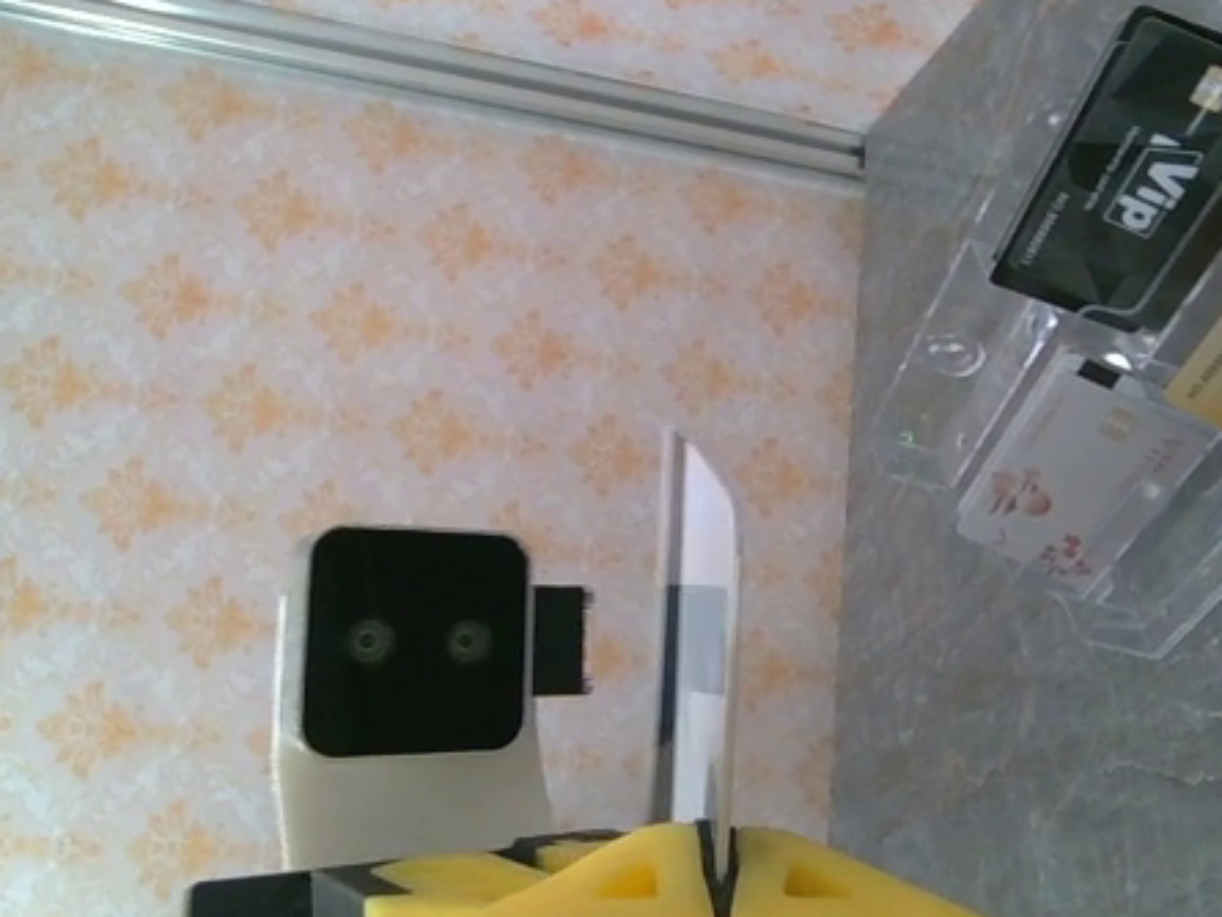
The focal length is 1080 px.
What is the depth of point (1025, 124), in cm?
54.7
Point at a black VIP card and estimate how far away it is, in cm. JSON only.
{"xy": [1187, 127], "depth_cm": 30.3}
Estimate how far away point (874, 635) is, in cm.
66.3
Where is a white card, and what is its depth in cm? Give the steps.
Position in the image: (1088, 459)
Edge pixels: (1009, 428), (1146, 524)
Span in pixels = √((1146 - 1009)² + (524 - 428)²) = 167 px
Real span ≈ 6.1 cm
Depth = focal length · real span / span in pixels = 1080 · 6.1 / 167 = 39.4 cm
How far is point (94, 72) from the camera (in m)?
0.72
